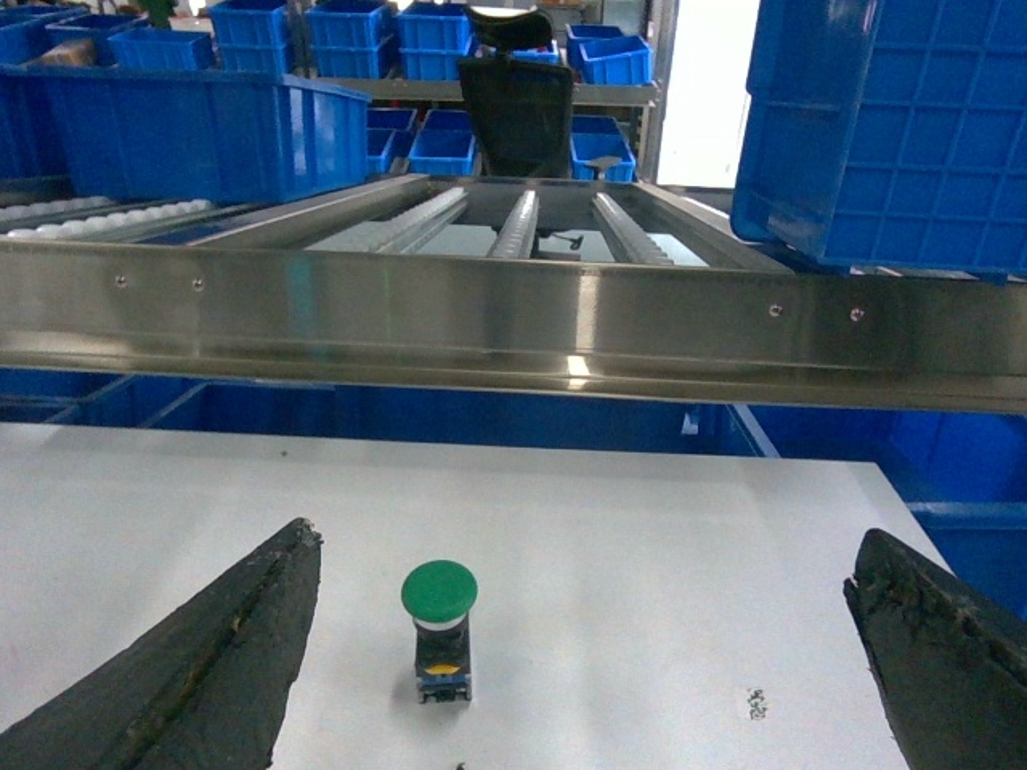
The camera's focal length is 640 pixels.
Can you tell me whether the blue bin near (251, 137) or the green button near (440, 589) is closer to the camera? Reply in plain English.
Comparing the blue bin near (251, 137) with the green button near (440, 589), the nearer to the camera is the green button.

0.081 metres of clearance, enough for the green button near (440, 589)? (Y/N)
Y

